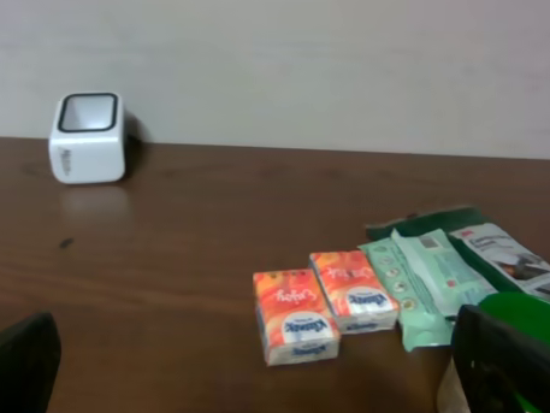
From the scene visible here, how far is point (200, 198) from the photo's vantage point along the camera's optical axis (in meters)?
0.478

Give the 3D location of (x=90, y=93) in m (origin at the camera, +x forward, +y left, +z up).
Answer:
(0.576, 0.282, 0.173)

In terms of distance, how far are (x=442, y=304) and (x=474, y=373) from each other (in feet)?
0.808

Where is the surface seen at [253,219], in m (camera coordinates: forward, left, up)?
(0.446, 0.025, -0.015)

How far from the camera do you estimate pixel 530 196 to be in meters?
0.529

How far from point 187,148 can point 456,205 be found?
38.9 cm

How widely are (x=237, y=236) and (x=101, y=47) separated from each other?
14.06 inches

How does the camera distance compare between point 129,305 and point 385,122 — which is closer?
point 129,305

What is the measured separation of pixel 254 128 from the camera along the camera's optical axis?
23.96 inches

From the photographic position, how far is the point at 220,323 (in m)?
0.314

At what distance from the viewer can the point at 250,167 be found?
0.559 m

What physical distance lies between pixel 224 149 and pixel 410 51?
0.303 meters

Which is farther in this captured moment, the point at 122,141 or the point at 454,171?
the point at 454,171

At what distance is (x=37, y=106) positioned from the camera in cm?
58.6

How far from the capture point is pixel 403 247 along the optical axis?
0.376 meters

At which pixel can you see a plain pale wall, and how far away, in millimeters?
[349,58], 555 millimeters

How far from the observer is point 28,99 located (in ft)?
1.902
